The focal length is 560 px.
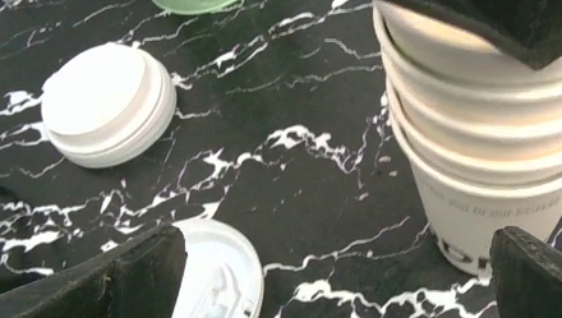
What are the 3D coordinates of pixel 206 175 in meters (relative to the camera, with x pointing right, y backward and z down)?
(-0.047, -0.372, 0.011)

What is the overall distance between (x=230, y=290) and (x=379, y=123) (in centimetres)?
13.9

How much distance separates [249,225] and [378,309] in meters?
0.10

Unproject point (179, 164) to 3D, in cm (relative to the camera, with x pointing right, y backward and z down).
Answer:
(-6.6, -38.2, 0.4)

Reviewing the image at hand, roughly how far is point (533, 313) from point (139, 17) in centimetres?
42.4

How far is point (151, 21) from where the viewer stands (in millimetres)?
464

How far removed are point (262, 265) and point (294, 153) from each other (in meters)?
0.08

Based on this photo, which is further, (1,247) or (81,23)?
(81,23)

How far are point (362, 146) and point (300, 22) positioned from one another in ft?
0.40

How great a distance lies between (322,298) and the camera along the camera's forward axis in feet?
1.01

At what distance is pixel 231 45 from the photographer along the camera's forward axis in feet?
1.40

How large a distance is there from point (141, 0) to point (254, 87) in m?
0.15

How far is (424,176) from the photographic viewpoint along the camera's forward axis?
202 mm

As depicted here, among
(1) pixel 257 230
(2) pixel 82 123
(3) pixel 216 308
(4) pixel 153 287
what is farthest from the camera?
(2) pixel 82 123

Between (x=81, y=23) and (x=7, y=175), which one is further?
(x=81, y=23)

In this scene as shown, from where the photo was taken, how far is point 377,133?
0.35 metres

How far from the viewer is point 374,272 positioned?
1.004ft

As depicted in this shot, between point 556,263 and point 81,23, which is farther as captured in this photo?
point 81,23

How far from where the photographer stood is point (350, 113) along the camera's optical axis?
36.6cm

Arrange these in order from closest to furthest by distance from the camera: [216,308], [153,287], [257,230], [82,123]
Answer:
[153,287] < [216,308] < [257,230] < [82,123]

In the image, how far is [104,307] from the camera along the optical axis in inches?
4.37

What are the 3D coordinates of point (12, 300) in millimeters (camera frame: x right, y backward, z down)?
(-44, -99, 24)

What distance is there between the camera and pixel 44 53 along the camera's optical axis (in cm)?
47.8
